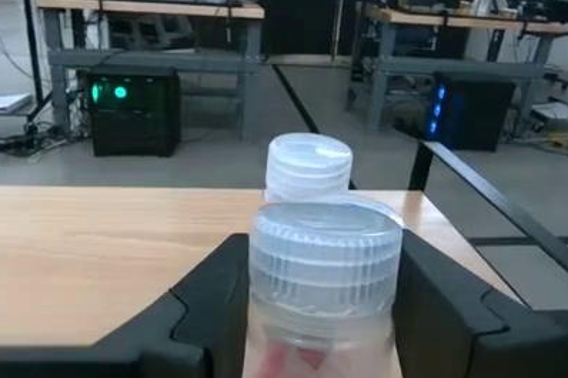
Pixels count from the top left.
shift to point the gripper at the small translucent bottle at x=323, y=244: Right: 0.1 cm; up: 1.2 cm.
